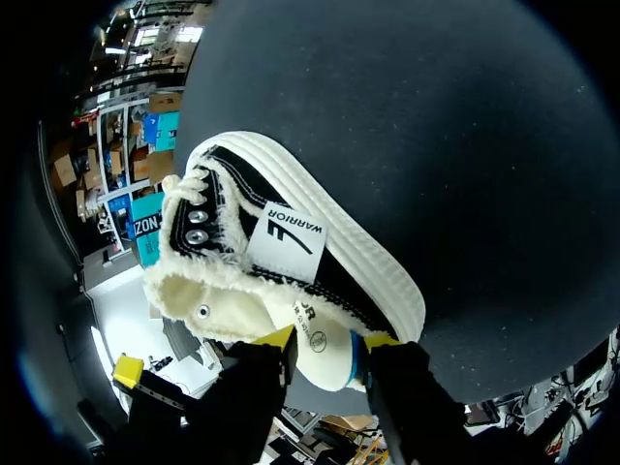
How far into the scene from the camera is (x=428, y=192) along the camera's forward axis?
3.59 inches

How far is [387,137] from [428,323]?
0.378 ft

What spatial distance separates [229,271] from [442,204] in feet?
0.34

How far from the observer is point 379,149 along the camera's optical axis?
100 mm

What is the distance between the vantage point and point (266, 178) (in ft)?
0.39

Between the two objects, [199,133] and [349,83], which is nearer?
[349,83]

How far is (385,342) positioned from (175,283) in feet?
0.36

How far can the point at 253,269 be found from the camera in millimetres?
81

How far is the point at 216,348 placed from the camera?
3.564 ft

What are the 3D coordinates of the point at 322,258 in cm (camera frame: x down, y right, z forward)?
(0.5, -0.1, 9.6)

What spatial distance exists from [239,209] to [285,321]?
75 millimetres

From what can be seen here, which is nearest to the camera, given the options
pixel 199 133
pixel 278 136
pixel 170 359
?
pixel 278 136

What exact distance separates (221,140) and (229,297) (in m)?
0.13

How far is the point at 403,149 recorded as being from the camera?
9.1 centimetres

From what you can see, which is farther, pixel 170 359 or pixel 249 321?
pixel 170 359

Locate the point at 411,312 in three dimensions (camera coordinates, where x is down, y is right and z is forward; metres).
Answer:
(0.033, 0.045, 0.094)

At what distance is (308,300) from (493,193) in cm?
9.9

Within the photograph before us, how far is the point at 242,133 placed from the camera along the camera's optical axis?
5.71 inches

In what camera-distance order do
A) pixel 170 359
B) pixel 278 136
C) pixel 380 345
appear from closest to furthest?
1. pixel 380 345
2. pixel 278 136
3. pixel 170 359

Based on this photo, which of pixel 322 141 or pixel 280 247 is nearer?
pixel 280 247

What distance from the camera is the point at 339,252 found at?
0.10 metres

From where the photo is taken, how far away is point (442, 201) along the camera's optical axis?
0.289ft

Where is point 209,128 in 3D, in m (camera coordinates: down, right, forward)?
(-0.167, -0.160, 0.217)
